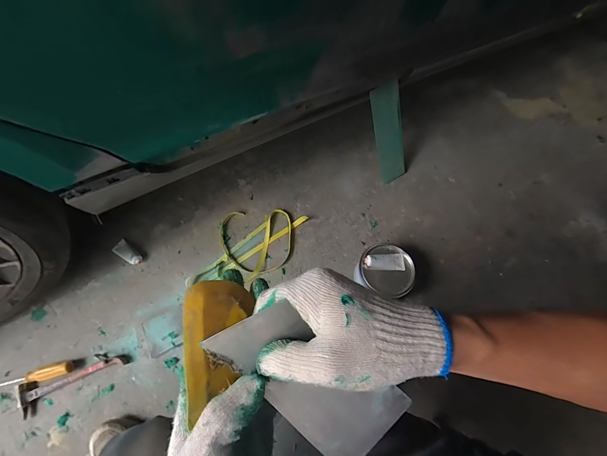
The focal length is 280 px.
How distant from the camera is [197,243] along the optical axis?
0.859 m

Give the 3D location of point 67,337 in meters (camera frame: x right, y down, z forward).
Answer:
(-0.610, 0.283, 0.732)

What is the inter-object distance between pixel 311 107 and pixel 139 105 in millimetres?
384

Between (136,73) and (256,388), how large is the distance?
1.764 feet

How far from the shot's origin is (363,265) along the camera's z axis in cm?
74.9

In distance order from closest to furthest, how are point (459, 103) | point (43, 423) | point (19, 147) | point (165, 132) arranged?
point (19, 147) < point (165, 132) < point (43, 423) < point (459, 103)

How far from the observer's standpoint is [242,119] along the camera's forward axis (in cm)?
61.8

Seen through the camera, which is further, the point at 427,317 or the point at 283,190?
the point at 283,190

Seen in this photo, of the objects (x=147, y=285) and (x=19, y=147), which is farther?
(x=147, y=285)

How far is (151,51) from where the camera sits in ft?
1.540

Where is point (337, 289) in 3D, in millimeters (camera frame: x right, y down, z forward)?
(23, 42, 193)

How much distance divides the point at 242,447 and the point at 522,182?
110.4 centimetres

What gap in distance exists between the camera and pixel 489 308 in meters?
0.802

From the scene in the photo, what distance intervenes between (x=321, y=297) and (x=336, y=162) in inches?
33.20

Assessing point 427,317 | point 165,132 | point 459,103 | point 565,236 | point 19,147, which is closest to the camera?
point 427,317

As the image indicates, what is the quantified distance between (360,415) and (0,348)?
970mm

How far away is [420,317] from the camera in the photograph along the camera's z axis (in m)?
0.195

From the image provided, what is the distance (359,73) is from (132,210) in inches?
30.47

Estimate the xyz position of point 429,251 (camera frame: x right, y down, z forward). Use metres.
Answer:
(0.378, 0.071, 0.846)

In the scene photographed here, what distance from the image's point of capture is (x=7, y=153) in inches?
17.12

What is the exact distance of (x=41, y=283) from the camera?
0.684 metres

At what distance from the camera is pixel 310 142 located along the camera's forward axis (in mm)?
1030

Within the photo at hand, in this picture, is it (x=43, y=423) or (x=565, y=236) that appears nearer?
(x=43, y=423)
